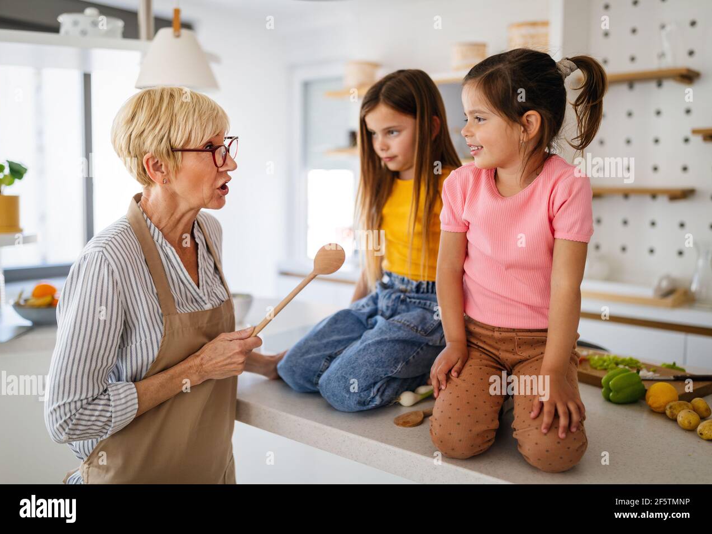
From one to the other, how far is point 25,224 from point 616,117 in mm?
3244

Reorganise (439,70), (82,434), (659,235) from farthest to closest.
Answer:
(439,70)
(659,235)
(82,434)

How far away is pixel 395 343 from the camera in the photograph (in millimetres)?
1298

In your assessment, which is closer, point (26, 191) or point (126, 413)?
point (126, 413)

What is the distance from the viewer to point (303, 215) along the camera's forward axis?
4.71m

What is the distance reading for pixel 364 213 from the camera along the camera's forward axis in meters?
1.61

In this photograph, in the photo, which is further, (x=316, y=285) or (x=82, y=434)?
(x=316, y=285)

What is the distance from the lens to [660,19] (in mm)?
2911

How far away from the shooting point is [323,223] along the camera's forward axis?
464cm

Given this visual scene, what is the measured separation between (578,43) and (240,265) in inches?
103

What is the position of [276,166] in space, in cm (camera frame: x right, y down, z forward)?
(-59, -75, 463)

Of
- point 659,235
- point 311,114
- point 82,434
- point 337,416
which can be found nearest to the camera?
point 82,434

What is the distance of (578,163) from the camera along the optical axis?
4.84 feet

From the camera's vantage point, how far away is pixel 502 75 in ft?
3.43

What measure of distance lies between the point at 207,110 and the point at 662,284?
2311mm

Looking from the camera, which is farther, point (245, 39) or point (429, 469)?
point (245, 39)

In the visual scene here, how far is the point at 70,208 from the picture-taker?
3.67 metres

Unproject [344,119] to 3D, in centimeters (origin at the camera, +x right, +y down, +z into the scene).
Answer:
(-8, -104, 437)

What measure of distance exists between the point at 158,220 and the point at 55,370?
0.34 metres

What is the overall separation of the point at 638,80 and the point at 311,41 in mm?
2306

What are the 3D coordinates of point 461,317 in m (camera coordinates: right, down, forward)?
(0.20, 0.10, 1.20)

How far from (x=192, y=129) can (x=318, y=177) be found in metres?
3.49

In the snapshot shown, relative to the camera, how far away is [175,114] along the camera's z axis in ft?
3.77
